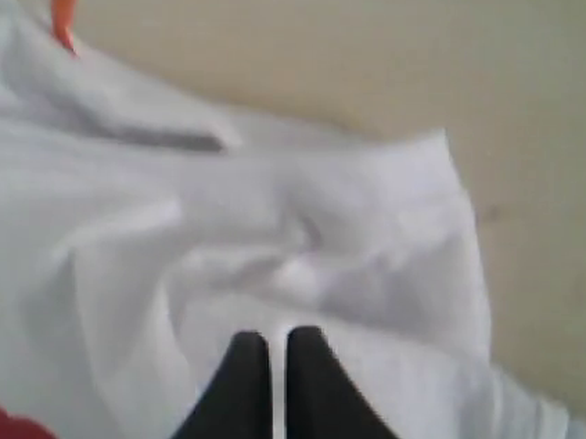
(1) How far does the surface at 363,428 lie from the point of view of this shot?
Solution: 8.5 cm
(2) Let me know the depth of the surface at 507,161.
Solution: 19.8 cm
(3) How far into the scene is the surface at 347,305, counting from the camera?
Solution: 20.3 cm
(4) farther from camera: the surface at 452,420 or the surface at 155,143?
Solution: the surface at 155,143
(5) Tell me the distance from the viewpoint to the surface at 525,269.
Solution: 19.2 cm
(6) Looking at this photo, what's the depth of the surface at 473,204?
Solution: 19.9 cm
